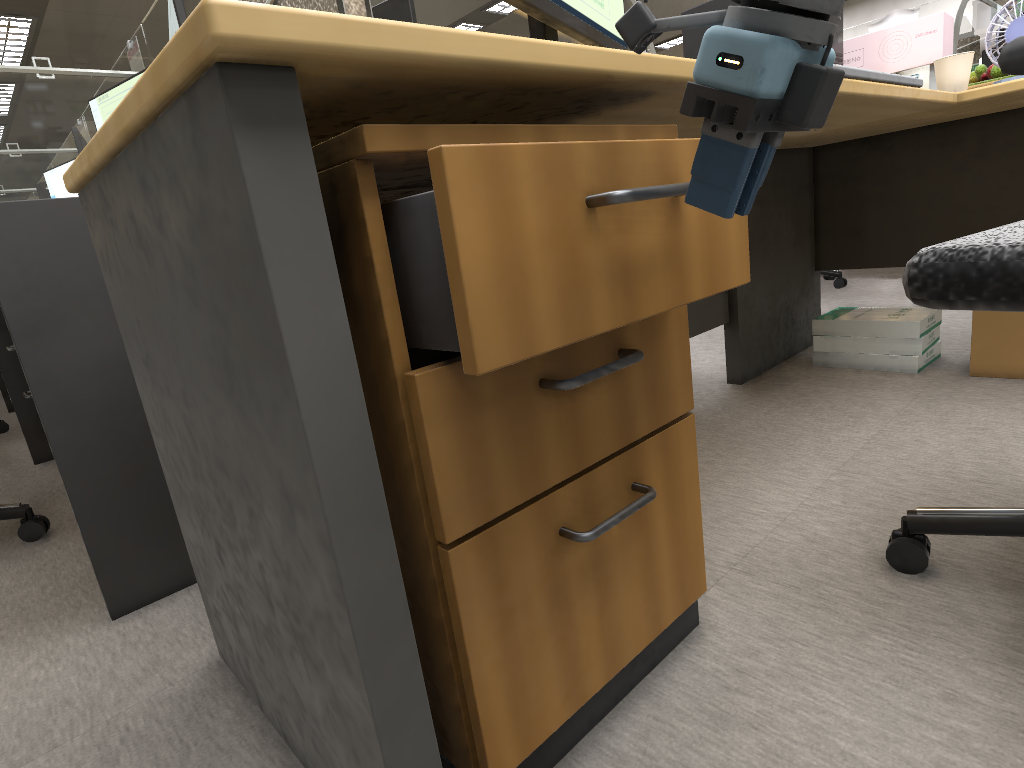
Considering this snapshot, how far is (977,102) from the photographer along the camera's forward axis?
1.34 metres

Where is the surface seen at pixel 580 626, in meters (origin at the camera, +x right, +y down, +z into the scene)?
(0.073, 0.257, 0.642)

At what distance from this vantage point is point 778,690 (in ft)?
2.37

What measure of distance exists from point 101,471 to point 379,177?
824 millimetres

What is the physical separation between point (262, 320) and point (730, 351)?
1.71 metres

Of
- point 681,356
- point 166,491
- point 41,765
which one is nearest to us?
point 681,356

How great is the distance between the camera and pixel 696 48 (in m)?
1.57

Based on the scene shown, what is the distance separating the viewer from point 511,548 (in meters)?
0.56

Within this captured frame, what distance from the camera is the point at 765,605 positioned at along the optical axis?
0.87 m

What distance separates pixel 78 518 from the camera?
1.03m

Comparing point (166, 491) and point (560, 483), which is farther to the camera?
point (166, 491)

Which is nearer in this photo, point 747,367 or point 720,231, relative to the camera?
point 720,231

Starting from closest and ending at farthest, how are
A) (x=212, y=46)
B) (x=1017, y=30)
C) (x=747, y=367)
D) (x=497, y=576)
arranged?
(x=212, y=46) → (x=497, y=576) → (x=1017, y=30) → (x=747, y=367)

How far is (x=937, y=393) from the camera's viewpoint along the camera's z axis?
1589 millimetres

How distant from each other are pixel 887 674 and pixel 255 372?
78.0 centimetres

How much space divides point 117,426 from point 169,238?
2.273 feet

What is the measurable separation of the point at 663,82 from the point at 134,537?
3.695 feet

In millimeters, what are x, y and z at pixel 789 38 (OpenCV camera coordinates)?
(171, -213, 374)

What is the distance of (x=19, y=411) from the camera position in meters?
2.12

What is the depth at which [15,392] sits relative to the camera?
2108mm

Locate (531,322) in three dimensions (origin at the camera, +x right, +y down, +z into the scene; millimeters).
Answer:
(14, -45, 442)

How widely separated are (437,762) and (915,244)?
2.11m

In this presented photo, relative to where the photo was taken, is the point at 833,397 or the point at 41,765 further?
the point at 833,397
